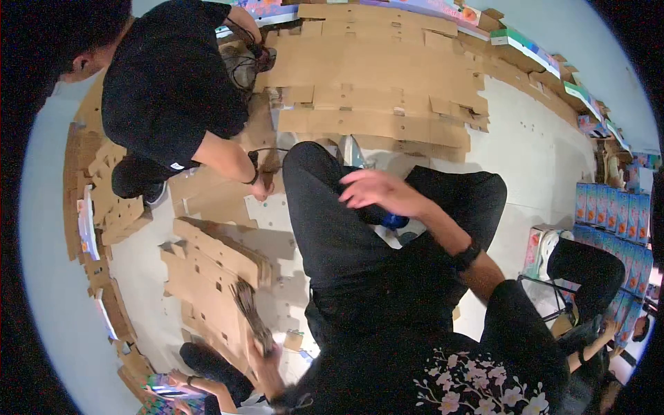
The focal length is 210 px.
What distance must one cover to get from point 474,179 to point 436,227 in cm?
35.6

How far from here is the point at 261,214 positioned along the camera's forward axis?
2.584ft

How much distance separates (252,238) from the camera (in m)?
0.798

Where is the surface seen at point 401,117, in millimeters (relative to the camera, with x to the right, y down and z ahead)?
(188, -336, 622)

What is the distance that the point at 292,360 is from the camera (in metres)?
0.865

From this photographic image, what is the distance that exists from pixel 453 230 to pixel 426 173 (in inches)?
15.65

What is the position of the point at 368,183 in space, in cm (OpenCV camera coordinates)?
(4.6, -6.6, 38.5)

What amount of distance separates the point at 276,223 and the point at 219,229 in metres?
0.262

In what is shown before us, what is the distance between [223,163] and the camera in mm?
395

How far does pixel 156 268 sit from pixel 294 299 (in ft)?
2.927

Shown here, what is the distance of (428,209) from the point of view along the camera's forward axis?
1.151 ft

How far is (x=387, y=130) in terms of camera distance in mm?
644

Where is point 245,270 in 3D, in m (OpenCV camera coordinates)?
(-0.300, 0.156, 0.589)

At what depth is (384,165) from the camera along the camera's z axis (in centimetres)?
73.3

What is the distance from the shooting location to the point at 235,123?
2.265 ft

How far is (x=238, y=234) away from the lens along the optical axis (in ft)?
2.600
